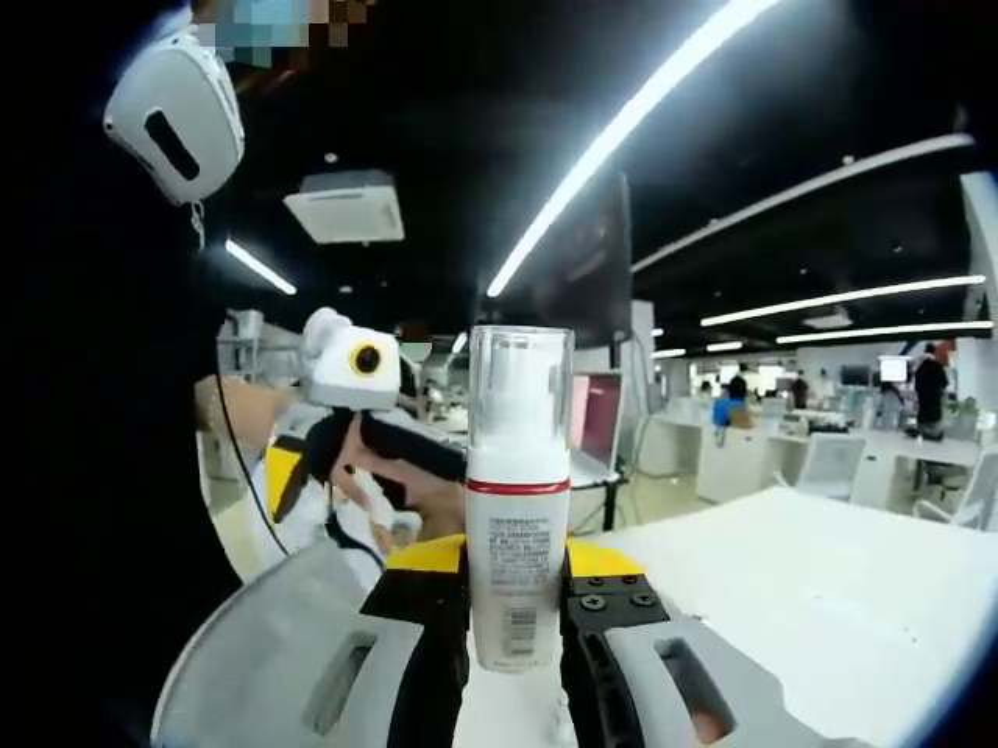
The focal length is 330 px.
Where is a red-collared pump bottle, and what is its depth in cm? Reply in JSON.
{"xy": [521, 365], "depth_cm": 8.3}
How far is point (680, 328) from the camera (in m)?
5.521
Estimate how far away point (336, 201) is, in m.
2.078
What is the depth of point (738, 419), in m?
2.514
